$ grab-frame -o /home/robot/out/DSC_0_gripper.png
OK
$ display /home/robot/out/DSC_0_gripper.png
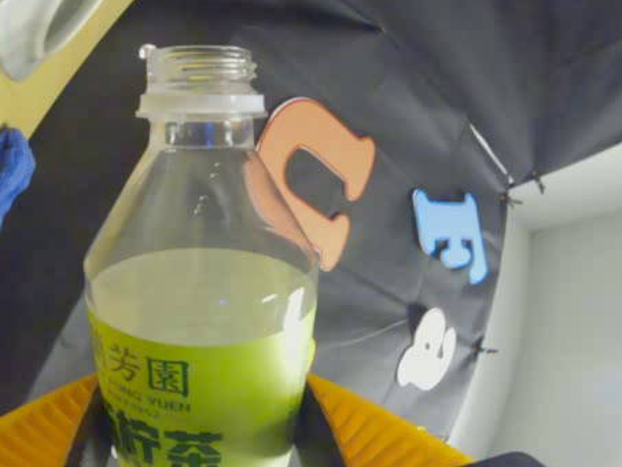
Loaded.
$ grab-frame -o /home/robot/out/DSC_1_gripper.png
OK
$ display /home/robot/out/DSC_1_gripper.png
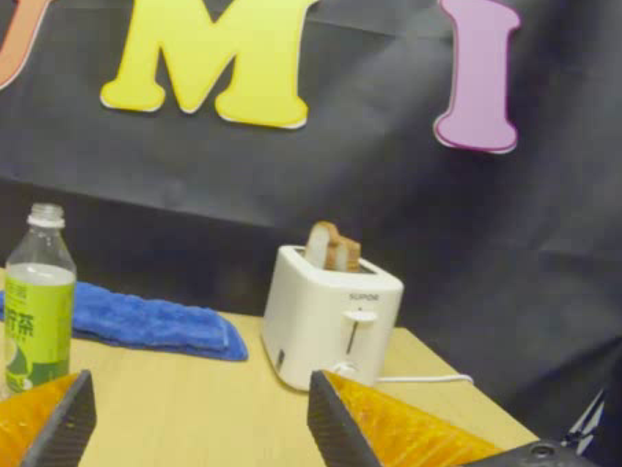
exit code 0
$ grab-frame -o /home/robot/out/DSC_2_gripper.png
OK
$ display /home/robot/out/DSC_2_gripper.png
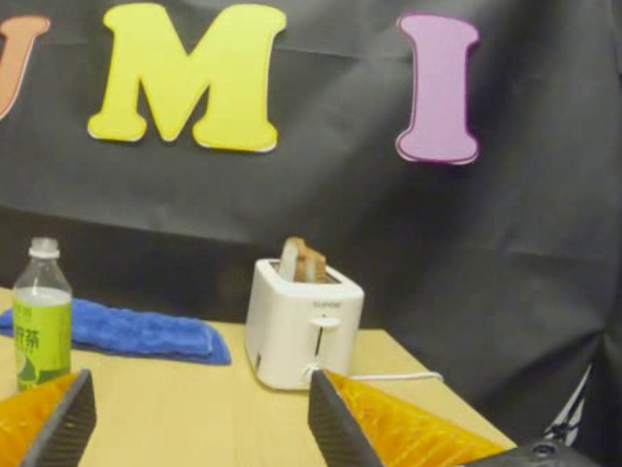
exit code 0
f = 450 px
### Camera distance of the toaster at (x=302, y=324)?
Approx. 53.2cm

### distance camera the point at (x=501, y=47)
Approx. 69.3cm

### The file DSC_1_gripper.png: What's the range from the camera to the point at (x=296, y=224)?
Approx. 69.3cm

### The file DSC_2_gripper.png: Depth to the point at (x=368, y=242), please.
Approx. 76.5cm

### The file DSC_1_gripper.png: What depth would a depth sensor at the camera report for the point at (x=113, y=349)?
Approx. 49.8cm

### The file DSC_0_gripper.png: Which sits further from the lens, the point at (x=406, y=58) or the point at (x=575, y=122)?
The point at (x=575, y=122)

